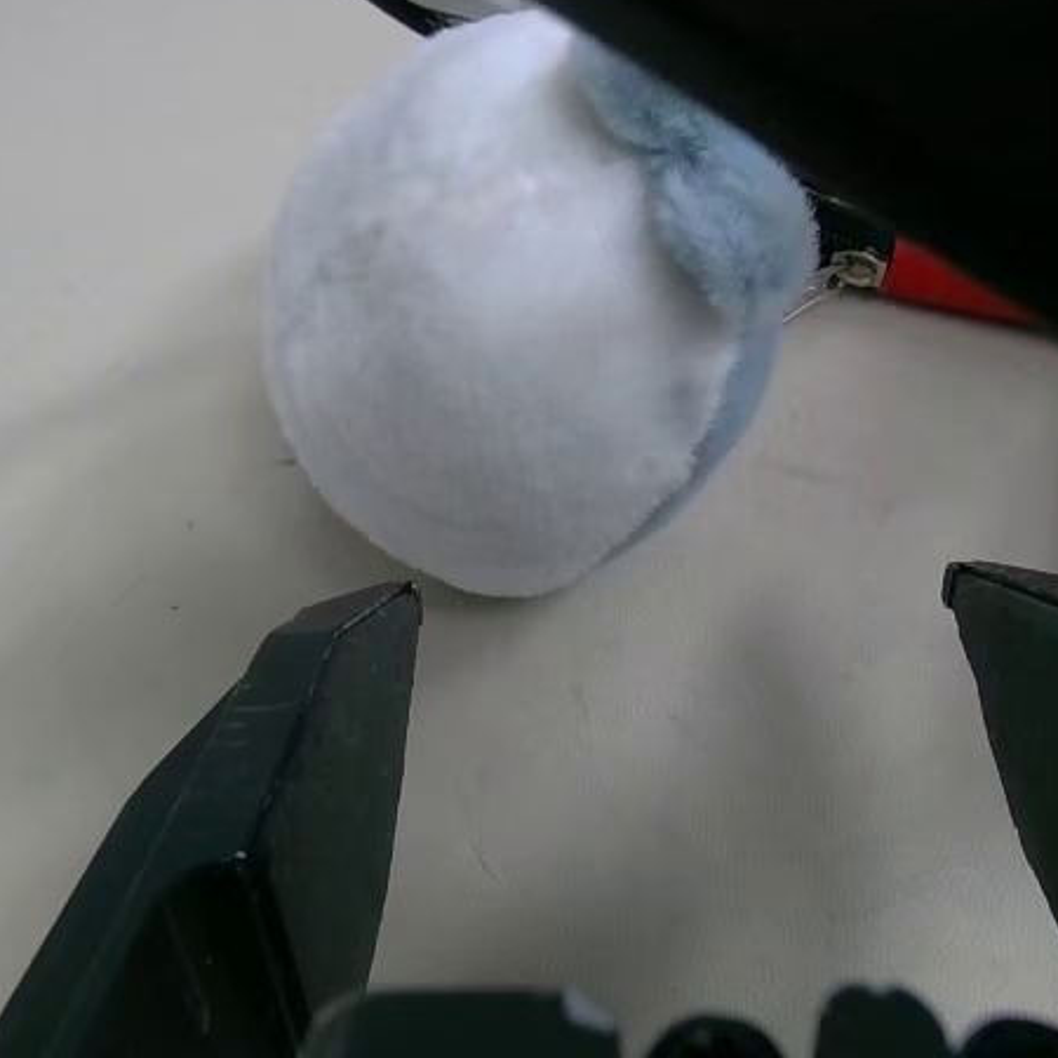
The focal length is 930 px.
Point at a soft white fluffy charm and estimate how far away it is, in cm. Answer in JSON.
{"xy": [539, 269], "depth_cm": 10.0}
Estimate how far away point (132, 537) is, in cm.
15.0
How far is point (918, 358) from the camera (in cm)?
17.6
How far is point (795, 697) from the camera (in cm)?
13.8
